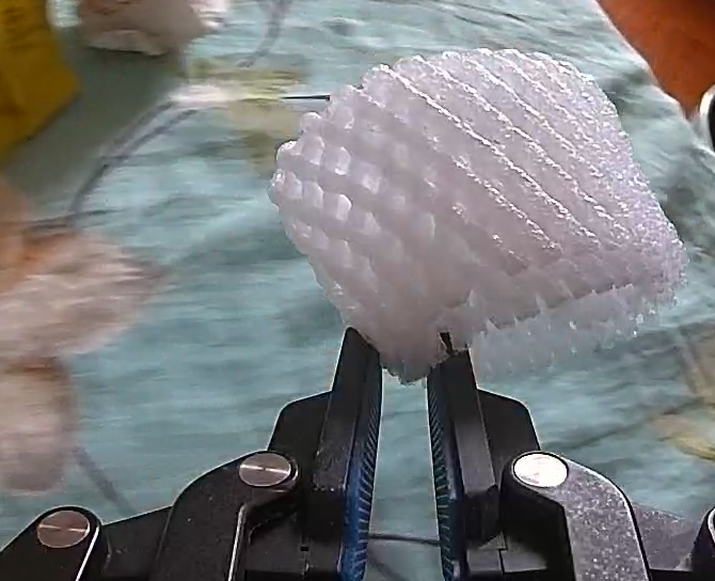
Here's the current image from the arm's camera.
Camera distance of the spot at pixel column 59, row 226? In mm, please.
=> I'd say 177 mm.
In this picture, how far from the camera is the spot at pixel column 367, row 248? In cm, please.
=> Depth: 11.0 cm.
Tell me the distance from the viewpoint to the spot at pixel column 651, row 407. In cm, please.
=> The camera is 18.2 cm from the spot at pixel column 651, row 407.
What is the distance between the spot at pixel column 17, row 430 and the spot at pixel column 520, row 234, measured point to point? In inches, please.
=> My estimate is 4.9 in.
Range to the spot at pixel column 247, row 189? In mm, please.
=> Around 199 mm.
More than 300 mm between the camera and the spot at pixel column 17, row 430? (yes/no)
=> no
